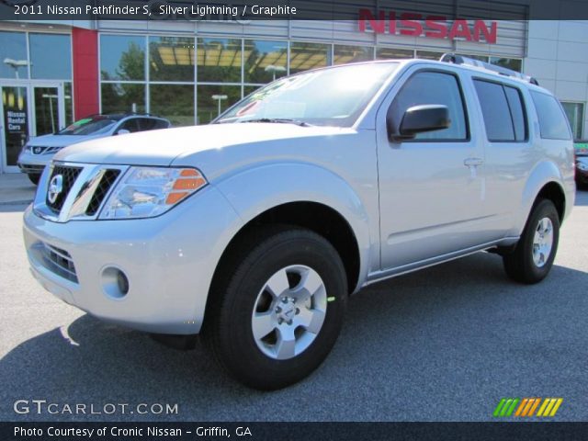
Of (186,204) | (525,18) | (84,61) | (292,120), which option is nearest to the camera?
(186,204)

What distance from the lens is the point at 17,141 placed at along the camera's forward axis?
15242 mm

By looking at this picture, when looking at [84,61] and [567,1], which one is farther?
[567,1]

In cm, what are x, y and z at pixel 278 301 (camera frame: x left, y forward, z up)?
(8, 259, -41)

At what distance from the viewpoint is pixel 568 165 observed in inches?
198

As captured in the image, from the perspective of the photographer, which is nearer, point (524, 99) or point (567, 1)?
point (524, 99)

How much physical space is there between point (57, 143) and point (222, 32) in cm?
719

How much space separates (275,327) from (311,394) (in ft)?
1.34

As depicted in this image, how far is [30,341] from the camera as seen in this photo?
323 centimetres

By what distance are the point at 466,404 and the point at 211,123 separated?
2475mm

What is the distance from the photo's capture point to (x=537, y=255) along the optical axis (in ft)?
15.4

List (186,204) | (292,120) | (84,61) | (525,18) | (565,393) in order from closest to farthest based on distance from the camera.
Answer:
(186,204), (565,393), (292,120), (84,61), (525,18)

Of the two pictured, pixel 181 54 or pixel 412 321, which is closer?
pixel 412 321

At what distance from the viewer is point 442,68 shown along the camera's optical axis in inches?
145

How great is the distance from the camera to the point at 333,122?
3.07 metres

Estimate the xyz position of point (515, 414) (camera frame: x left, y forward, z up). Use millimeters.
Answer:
(-1084, 2504, -949)

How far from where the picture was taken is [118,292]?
7.51 ft

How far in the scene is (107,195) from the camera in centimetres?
236

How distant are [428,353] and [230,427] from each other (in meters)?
1.39

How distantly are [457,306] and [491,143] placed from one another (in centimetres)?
131

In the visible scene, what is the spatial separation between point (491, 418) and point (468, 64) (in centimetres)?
287

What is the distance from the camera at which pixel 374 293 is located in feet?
14.6

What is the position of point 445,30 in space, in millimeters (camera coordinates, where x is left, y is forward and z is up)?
(-5334, 18094, 6696)
